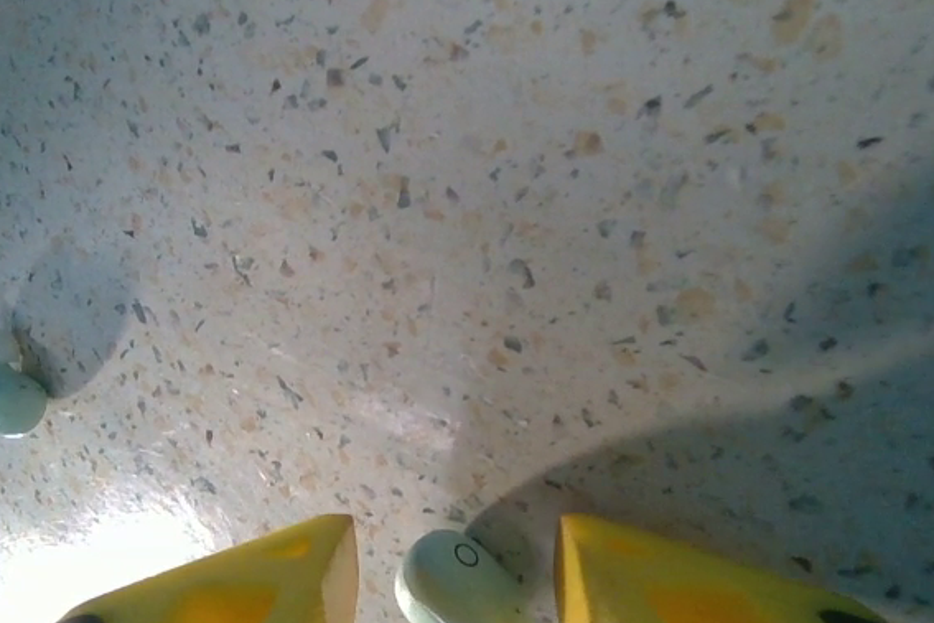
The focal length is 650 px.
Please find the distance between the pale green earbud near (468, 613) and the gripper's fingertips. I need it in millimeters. 10
